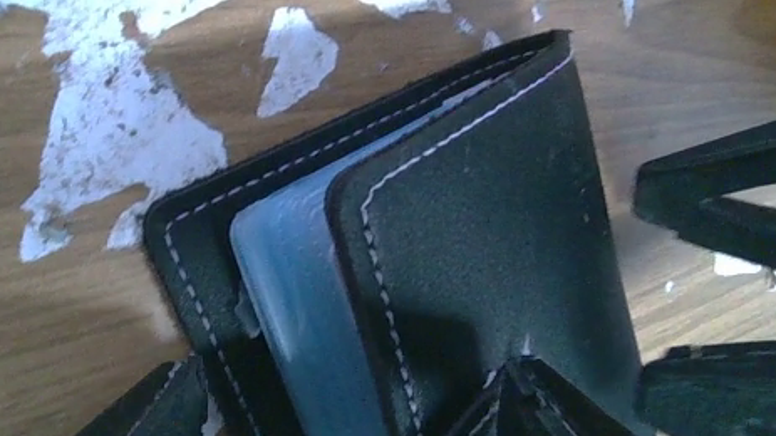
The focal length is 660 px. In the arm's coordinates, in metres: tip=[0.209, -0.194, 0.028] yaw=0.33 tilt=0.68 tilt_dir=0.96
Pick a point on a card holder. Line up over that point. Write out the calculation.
Card holder: pixel (473, 245)
Going straight down, the gripper lands at: (351, 400)
Error right in the image ≈ 0.017 m
Error up in the image ≈ 0.022 m
Image right, in the arm's axes = (cos(yaw), sin(yaw)) = (cos(0.33), sin(0.33)) = (0.946, 0.324)
Image up, in the arm's axes = (-sin(yaw), cos(yaw)) = (-0.324, 0.946)
Move = error right * image right + error up * image up = 0.017 * (0.946, 0.324) + 0.022 * (-0.324, 0.946) = (0.009, 0.026) m
Target = tip + move = (0.209, -0.194) + (0.009, 0.026) = (0.218, -0.168) m
Distance to move = sqrt(0.009^2 + 0.026^2) = 0.028 m
Lined up before the move (within 0.02 m)? 0.028 >= 0.02, so no
